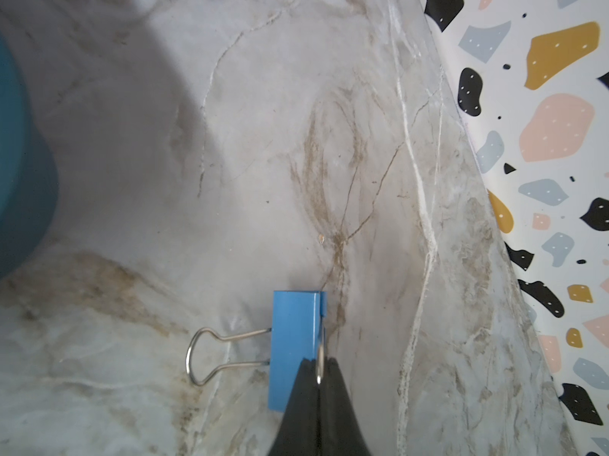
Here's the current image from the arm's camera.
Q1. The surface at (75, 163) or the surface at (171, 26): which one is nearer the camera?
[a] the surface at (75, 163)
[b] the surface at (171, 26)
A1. a

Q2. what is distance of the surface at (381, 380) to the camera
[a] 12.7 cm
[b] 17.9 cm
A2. b

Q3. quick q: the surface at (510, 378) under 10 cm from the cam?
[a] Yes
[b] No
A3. b

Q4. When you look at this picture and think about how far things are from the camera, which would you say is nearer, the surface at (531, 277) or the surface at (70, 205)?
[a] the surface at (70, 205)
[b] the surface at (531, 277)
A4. a

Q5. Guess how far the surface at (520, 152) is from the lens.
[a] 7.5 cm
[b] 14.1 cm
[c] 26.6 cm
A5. c

